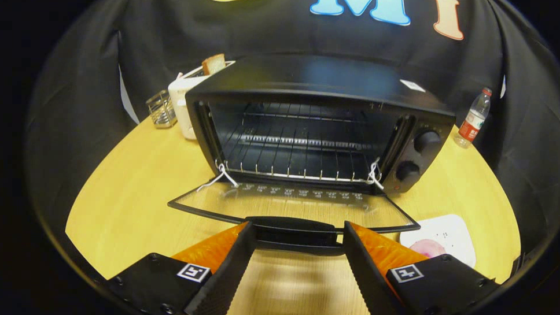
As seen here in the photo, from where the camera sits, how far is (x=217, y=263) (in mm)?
83

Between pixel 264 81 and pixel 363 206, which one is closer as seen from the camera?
pixel 264 81

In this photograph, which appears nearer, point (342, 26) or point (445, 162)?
point (445, 162)

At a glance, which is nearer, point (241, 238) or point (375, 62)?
point (241, 238)

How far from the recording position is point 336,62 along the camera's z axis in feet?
0.93

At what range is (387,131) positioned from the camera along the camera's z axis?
226 mm

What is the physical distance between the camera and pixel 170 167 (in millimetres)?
400

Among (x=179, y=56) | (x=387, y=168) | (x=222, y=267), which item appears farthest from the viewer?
(x=179, y=56)

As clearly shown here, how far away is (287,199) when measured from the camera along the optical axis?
0.31 m

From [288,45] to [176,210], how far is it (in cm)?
61.1

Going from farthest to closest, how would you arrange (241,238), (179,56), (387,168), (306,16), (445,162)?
(179,56) → (306,16) → (445,162) → (387,168) → (241,238)

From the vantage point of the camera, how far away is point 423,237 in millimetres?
203

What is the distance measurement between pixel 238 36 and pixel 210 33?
11.9cm

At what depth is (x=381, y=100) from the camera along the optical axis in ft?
0.53

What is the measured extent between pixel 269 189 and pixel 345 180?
0.419ft

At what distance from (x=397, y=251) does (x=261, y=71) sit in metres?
0.28

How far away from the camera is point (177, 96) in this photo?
33.8 centimetres

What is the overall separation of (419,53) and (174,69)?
3.148ft

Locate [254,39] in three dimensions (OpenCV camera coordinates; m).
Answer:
(-0.104, -0.452, 0.500)

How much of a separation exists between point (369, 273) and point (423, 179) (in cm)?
34.7

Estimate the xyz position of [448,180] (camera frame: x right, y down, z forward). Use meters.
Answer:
(0.376, 0.067, 0.290)

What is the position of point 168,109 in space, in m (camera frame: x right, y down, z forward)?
(-0.363, -0.167, 0.499)

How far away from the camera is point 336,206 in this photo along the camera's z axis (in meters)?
0.29
